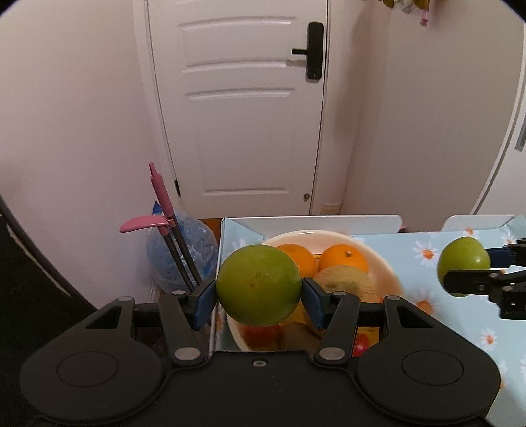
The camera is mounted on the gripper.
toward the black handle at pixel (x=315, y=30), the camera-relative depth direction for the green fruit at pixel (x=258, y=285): farther
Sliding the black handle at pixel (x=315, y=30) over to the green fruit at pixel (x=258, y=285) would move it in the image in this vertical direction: down.
